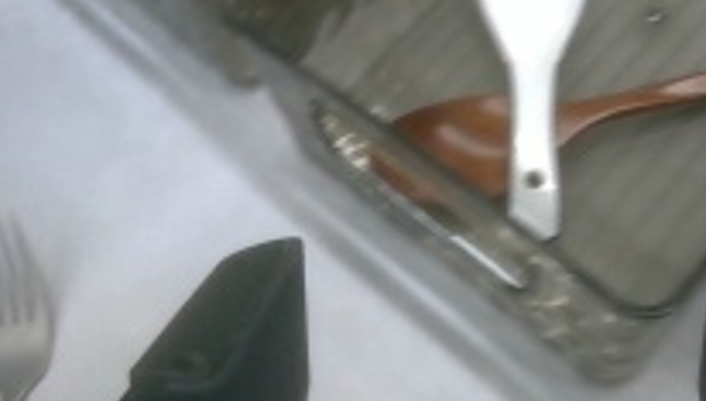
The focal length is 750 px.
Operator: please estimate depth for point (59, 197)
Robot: ~0.301 meters.
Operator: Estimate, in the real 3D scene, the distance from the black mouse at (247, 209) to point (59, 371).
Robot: Not in the image.
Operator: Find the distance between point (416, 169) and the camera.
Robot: ~0.195 meters.
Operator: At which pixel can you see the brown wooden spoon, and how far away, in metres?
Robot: (676, 90), 0.252 meters
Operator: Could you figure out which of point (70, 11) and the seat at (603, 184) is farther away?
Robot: No seat in view.
